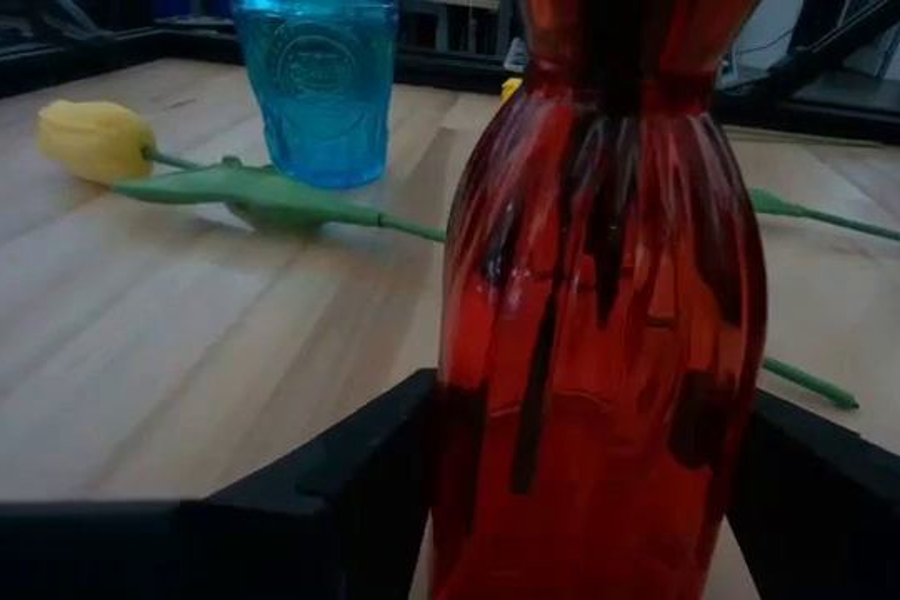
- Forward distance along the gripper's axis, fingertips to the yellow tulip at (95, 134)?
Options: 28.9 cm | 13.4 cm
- 13.4 cm
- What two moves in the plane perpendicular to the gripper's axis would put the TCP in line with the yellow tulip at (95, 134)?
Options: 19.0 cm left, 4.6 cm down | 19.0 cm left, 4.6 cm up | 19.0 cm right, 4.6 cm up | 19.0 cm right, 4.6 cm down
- 19.0 cm left, 4.6 cm up
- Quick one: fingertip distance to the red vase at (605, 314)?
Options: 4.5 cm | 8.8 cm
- 4.5 cm
